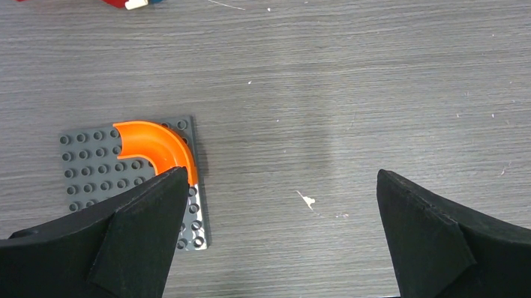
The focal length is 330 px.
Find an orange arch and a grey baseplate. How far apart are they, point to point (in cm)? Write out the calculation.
Orange arch: at (151, 142), depth ≈ 28.9 cm
Grey baseplate: at (100, 177), depth ≈ 30.2 cm
Gap across the image ≈ 6.3 cm
Depth gap = 30.2 - 28.9 = 1.3 cm
Total distance = sqrt(gap across the image^2 + depth gap^2) = sqrt(6.3^2 + 1.3^2) = 6.4 cm
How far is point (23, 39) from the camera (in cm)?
31.2
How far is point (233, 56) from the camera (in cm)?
31.2
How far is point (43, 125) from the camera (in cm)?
31.3
